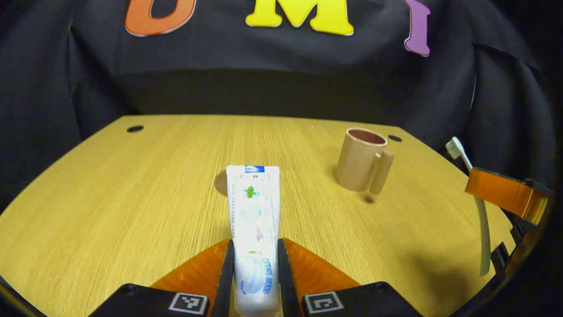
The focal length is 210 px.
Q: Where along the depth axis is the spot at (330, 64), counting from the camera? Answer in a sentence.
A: Along the camera's viewing axis, the spot at (330, 64) is 590 millimeters out.
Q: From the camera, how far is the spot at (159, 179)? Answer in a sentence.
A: Seen from the camera, the spot at (159, 179) lies at a depth of 317 millimeters.
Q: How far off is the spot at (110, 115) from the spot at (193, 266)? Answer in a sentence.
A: Measured in 3D, the distance from the spot at (193, 266) to the spot at (110, 115) is 754 millimeters.
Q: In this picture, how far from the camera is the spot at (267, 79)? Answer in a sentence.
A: The spot at (267, 79) is at a depth of 598 millimeters.
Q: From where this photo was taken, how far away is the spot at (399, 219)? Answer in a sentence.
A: The camera sees the spot at (399, 219) at a depth of 306 millimeters.
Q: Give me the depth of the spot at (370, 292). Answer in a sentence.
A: The camera depth at the spot at (370, 292) is 65 millimeters.
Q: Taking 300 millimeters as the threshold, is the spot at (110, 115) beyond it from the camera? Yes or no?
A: yes
